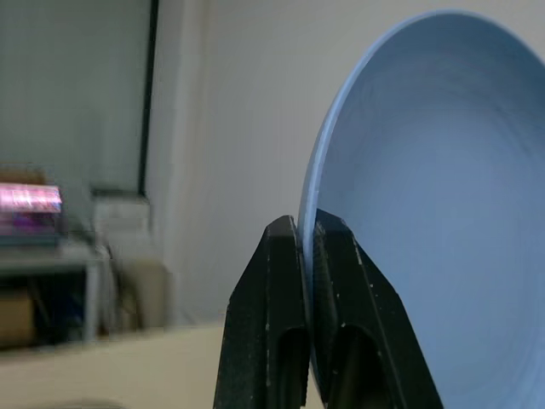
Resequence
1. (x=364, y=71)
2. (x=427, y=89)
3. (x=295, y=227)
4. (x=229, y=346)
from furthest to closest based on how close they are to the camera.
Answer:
(x=427, y=89) > (x=364, y=71) > (x=295, y=227) > (x=229, y=346)

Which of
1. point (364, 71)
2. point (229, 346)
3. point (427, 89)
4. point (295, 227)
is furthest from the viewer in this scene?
point (427, 89)

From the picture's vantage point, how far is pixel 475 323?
139mm

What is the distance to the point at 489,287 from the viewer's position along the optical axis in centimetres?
14.4

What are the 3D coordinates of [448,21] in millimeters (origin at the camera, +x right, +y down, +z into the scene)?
(64, -65, 118)

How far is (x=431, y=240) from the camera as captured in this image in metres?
0.129

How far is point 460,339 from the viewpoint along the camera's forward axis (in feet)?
0.440

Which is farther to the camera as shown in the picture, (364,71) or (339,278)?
(364,71)

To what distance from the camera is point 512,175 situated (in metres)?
0.155

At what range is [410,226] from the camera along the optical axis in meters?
0.125

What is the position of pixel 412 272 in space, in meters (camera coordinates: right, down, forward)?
(0.053, 0.025, 0.124)

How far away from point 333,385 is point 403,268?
68 mm

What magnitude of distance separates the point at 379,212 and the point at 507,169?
8.2cm

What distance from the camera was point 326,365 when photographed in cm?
6.6

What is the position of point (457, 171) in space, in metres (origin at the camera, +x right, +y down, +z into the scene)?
(0.079, -0.014, 0.140)

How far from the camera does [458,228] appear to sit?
0.137 meters

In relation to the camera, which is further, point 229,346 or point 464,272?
point 464,272

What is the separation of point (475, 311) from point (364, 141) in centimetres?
8.8

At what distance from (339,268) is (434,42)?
0.334 feet

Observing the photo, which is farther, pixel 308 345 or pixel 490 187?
pixel 490 187

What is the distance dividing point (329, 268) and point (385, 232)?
0.060 m

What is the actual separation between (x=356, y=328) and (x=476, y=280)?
0.108 meters

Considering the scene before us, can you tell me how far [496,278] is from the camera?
14.6cm
